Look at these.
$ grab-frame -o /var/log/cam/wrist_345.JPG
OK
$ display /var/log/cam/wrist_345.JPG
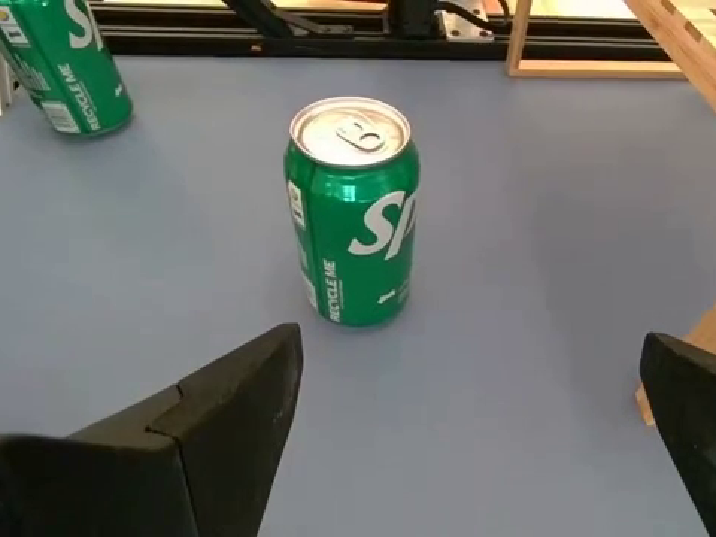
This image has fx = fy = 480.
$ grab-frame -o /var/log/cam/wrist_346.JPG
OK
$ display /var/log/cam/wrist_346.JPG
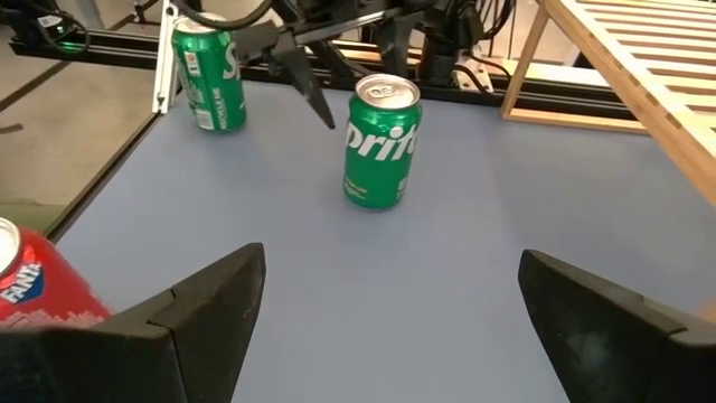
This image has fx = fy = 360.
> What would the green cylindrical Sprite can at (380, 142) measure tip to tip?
131 millimeters
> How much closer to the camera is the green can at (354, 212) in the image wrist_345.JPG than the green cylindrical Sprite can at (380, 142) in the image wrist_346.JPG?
96 millimeters
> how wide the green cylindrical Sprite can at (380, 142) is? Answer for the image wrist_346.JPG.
63 millimeters
